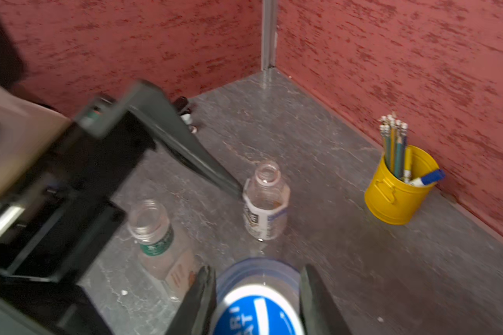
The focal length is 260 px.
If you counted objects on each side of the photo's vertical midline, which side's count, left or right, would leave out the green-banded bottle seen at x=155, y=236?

right

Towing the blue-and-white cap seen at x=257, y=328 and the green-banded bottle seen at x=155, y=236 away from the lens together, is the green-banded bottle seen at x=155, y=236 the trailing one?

no

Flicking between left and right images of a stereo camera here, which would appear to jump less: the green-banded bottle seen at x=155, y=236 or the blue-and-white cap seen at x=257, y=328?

the green-banded bottle

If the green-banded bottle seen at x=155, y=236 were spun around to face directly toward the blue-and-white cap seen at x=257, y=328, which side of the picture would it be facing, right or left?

right

